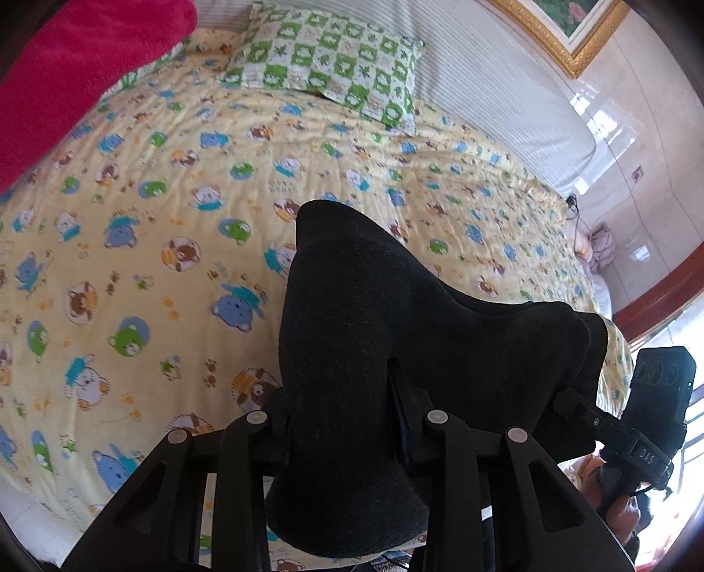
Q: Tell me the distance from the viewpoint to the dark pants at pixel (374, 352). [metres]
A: 0.100 metres
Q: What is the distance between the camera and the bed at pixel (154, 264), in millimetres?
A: 155 millimetres
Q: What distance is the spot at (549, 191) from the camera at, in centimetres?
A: 58.9 centimetres
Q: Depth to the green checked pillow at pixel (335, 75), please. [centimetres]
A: 33.3 centimetres
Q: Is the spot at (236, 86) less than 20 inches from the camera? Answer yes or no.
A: yes
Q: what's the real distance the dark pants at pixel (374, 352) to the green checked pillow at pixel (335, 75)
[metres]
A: 0.444 metres
